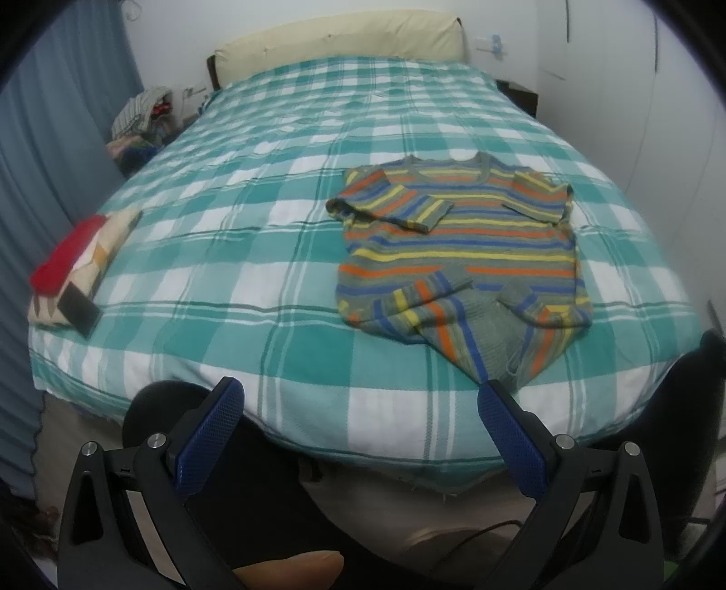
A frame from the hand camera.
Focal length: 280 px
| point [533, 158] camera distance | 19.2 in. |
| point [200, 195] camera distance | 22.1 in. |
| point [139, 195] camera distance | 27.4 in. |
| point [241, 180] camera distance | 22.0 in. |
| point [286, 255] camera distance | 15.1 in. |
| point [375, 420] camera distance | 9.7 in. |
